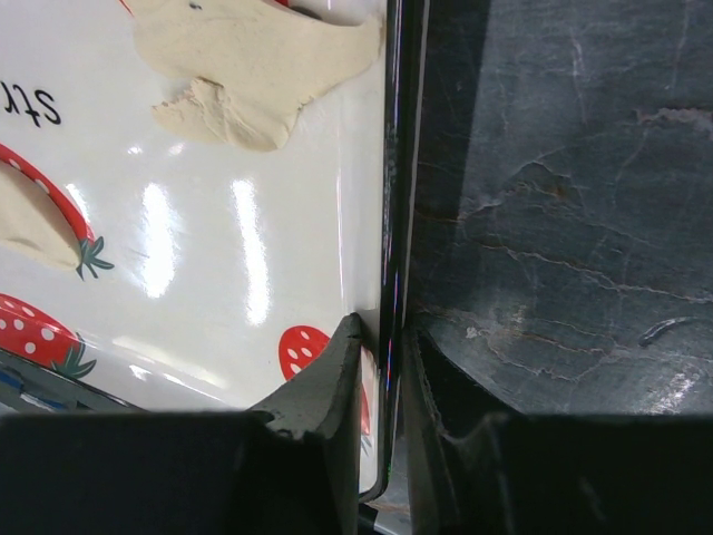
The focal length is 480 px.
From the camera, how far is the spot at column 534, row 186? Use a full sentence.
The spot at column 534, row 186 has a depth from the camera of 10.5 cm.
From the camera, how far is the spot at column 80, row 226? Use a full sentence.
The spot at column 80, row 226 has a depth from the camera of 19.3 cm.
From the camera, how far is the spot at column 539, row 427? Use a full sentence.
The spot at column 539, row 427 has a depth from the camera of 3.3 cm.
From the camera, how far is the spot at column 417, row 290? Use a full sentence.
The spot at column 417, row 290 has a depth from the camera of 14.1 cm.
